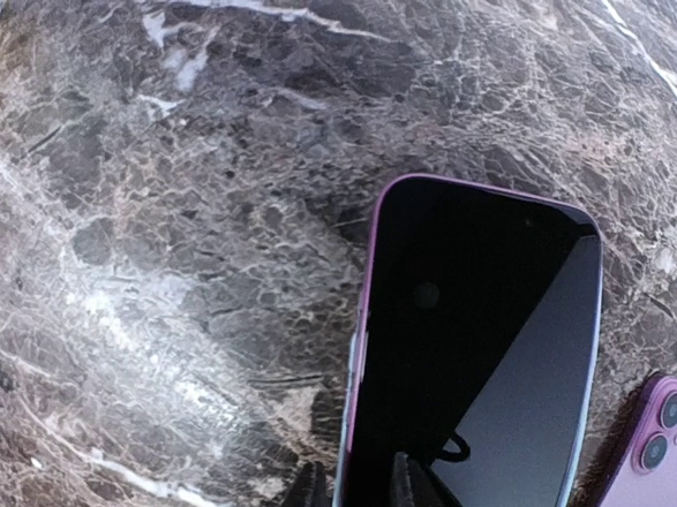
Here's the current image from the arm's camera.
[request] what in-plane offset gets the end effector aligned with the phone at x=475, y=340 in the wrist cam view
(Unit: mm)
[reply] 31 to the right, then 28 up
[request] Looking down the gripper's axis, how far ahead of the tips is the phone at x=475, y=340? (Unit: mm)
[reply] 23
